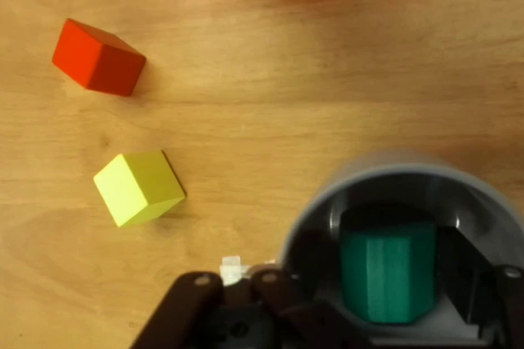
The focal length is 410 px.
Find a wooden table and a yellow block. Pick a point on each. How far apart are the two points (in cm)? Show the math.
Wooden table: at (255, 123), depth ≈ 22.6 cm
Yellow block: at (139, 188), depth ≈ 22.7 cm
Gap across the image ≈ 7.3 cm
Depth gap = 22.7 - 22.6 = 0.1 cm
Distance = √(gap across the image² + depth gap²) = √(7.3² + 0.1²) = 7.3 cm
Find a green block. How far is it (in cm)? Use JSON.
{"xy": [388, 274], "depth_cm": 15.3}
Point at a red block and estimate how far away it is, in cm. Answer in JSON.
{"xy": [101, 58], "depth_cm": 22.6}
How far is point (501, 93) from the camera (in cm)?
17.8
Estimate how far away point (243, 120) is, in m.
0.23
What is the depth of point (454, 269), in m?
0.15
